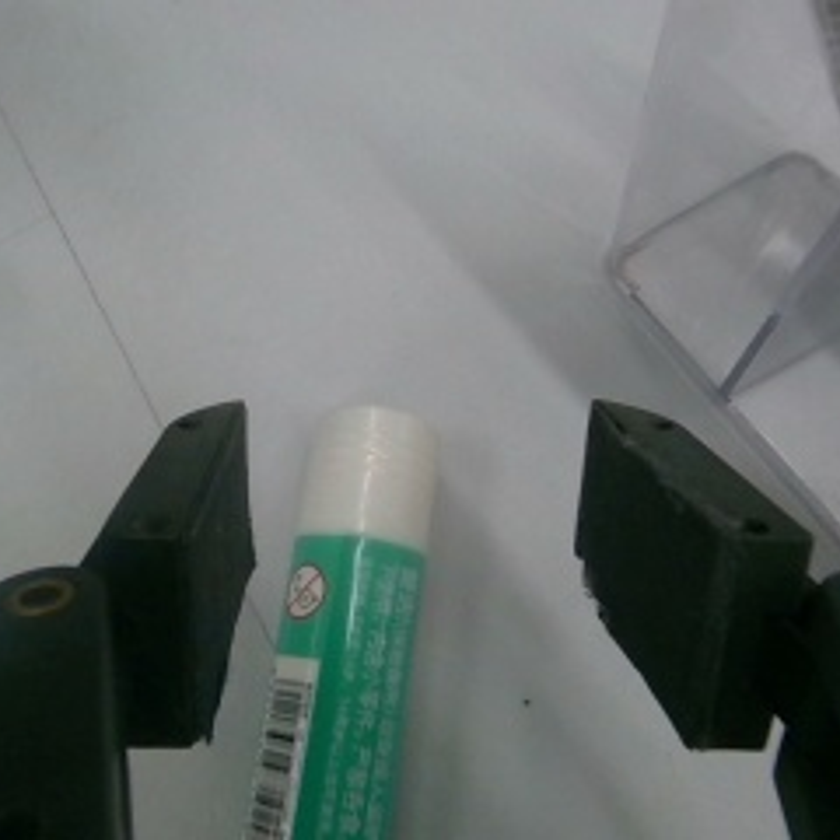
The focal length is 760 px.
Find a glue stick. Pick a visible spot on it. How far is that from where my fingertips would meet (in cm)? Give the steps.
Where the fingertips would meet: at (408, 463), depth ≈ 11.2 cm
Glue stick: at (351, 603), depth ≈ 13.1 cm
Ahead = object depth − fingertip depth = 13.1 − 11.2 = 1.9 cm
Right of the fingertips ≈ -0.8 cm
Down from the fingertips ≈ 2.5 cm
Distance = √(ahead² + right² + down²) = √(1.9² + (-0.8)² + 2.5²) = 3.2 cm
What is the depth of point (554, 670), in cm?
14.5
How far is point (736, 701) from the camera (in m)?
0.072
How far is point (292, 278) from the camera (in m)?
0.189
